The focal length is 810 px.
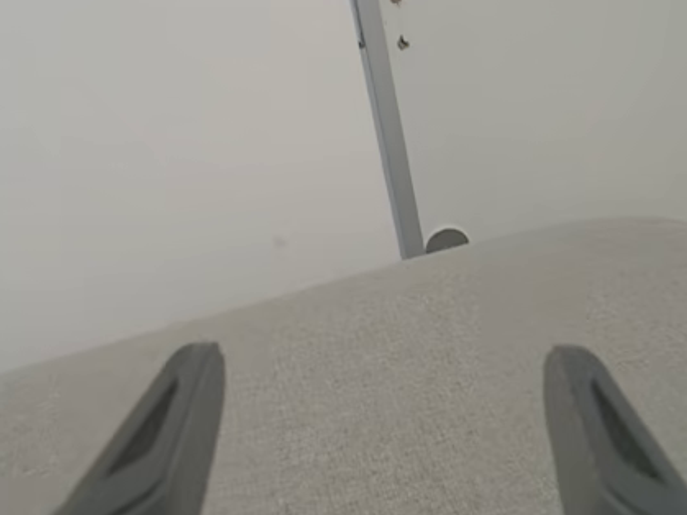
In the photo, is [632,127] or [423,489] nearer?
[423,489]

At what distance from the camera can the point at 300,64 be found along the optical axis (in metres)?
0.62

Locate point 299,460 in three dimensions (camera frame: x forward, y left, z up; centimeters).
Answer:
(34.2, 1.7, -8.4)

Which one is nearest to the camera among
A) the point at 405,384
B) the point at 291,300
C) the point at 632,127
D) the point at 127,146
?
the point at 405,384

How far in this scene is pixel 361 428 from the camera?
0.35 metres

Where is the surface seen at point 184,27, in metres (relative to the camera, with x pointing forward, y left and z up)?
(0.587, 0.113, 0.166)

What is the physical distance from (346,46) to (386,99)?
0.06m

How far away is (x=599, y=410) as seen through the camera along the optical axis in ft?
0.31

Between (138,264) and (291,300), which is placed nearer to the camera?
(291,300)

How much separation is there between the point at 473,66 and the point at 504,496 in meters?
0.45

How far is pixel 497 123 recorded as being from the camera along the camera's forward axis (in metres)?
0.70

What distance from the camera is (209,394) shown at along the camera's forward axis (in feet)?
0.34

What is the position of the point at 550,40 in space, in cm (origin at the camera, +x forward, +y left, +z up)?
(67.9, -17.7, 18.4)

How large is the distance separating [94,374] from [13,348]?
0.830 feet

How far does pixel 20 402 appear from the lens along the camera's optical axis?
43.2cm

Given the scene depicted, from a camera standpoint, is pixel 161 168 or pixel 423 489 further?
pixel 161 168

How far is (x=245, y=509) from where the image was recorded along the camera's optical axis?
32.2 centimetres

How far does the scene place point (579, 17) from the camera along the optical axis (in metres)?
0.68

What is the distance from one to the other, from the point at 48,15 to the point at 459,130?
337 millimetres

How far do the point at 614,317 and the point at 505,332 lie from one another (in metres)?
0.05

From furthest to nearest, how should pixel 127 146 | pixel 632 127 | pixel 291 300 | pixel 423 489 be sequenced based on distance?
pixel 632 127
pixel 127 146
pixel 291 300
pixel 423 489

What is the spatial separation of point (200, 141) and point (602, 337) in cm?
35.7

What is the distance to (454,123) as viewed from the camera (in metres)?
0.69
